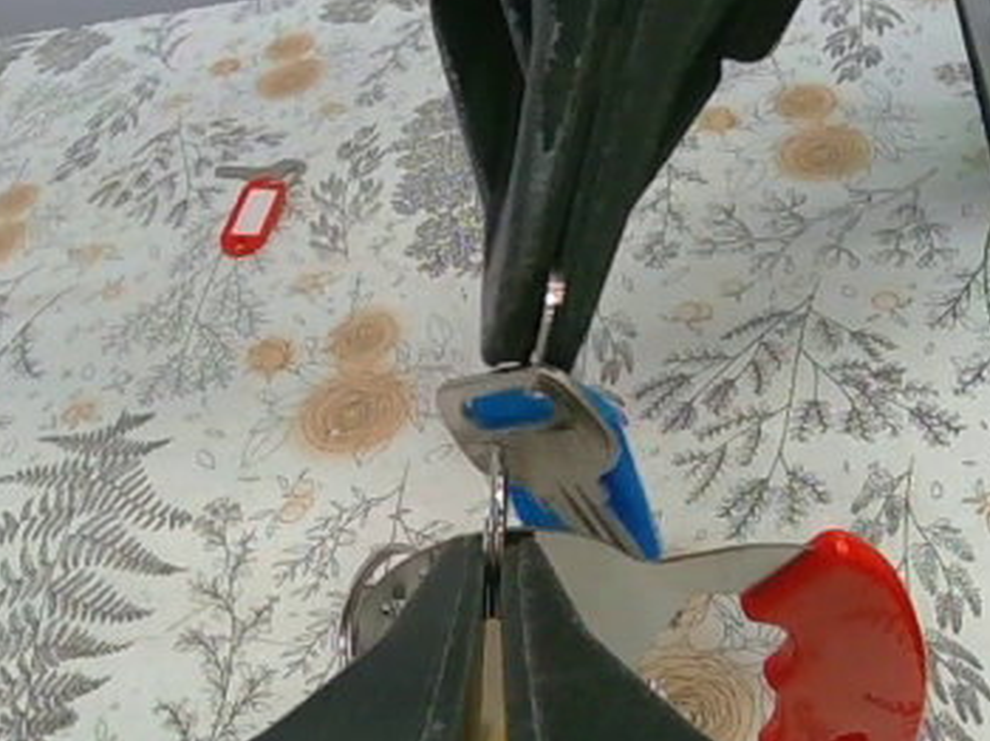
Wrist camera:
Query: Pulled directly away from the camera, would the red-and-silver clip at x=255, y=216 lead the way ahead of the red grip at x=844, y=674?
A: yes
B: no
Result: A
Query: In image coordinates where x increases rightward, what sign, negative or positive, does the horizontal displacement from the red grip to the red-and-silver clip have?
A: negative
B: positive
Result: A
Query: To pass between the red-and-silver clip and the red grip without going around either, which side of the red-and-silver clip should the fingers skim past, right or left?
A: right
B: left
Result: A
Query: Which of the red-and-silver clip or the red grip would a ball rolled straight from the camera at constant speed hit first, if aimed at each in turn?
A: the red grip
B: the red-and-silver clip
Result: A
